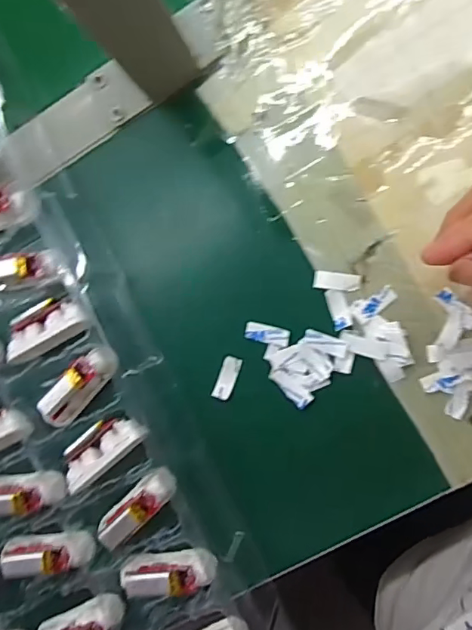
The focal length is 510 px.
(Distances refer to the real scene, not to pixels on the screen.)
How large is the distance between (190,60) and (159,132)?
0.052 m

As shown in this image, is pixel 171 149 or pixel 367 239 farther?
pixel 171 149

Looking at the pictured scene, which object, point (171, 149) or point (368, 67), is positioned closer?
point (368, 67)

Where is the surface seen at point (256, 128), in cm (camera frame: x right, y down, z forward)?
(1.3, -11.8, 32.3)

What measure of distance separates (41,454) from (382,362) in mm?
219

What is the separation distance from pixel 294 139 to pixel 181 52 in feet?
0.275

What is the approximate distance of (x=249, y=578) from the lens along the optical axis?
1.066 feet

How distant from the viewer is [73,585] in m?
0.326

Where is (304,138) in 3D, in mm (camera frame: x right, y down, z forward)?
(43, -110, 320)

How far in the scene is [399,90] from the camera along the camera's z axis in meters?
0.309

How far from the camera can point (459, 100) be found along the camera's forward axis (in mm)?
302

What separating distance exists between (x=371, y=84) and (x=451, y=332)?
0.516 feet

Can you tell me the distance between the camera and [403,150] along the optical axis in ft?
1.019

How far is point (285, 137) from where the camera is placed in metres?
0.321

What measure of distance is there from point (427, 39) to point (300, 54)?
7.5 cm

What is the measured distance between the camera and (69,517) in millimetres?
326

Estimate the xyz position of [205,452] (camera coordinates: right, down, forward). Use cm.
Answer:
(-1.9, 8.7, 32.6)

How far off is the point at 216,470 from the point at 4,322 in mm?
171

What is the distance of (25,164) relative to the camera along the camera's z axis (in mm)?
335

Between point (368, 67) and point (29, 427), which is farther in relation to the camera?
point (29, 427)

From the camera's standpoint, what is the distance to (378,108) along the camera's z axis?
1.023ft
